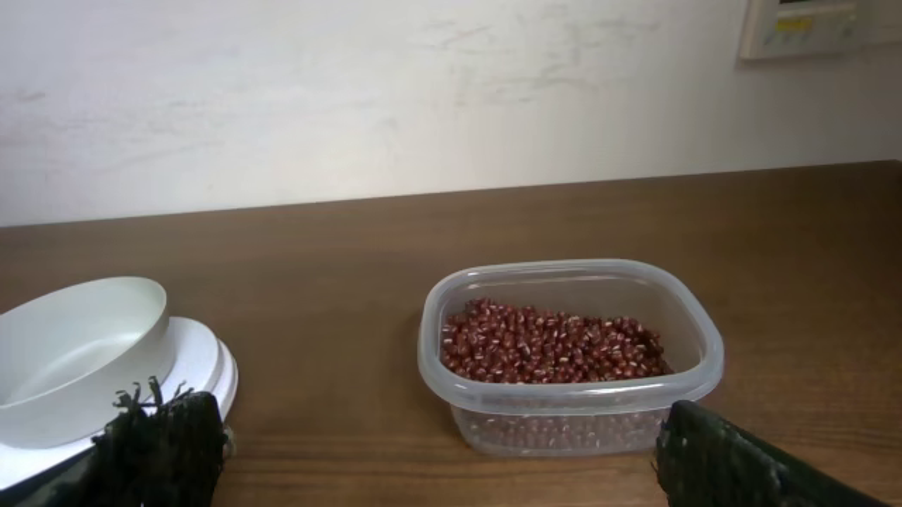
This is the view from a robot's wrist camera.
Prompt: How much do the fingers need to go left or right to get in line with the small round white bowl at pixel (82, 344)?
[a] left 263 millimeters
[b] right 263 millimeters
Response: [a] left 263 millimeters

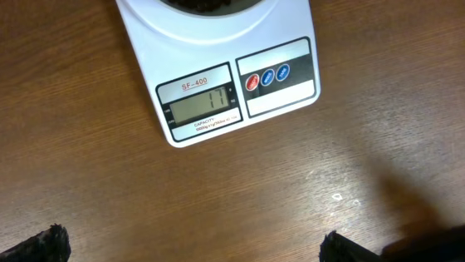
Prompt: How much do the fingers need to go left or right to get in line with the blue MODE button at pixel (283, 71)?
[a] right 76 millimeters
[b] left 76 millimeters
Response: [a] right 76 millimeters

